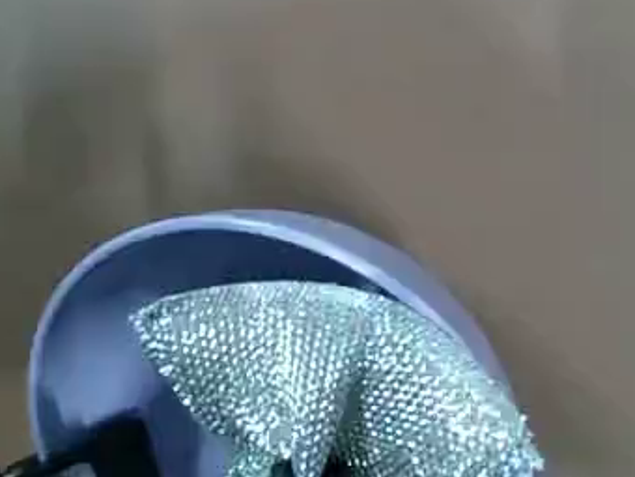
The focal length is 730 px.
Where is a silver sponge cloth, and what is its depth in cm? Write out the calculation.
Position in the image: (310, 373)
Endpoints: (178, 396), (541, 458)
Size in pixels = √((541 − 178)² + (458 − 396)²) = 368 px
Real size ≈ 7.6 cm
Depth = focal length × real size ÷ size in pixels = 730 × 7.6 ÷ 368 = 15.1 cm
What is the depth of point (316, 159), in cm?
22.0
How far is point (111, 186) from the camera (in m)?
0.243
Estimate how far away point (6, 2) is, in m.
0.235
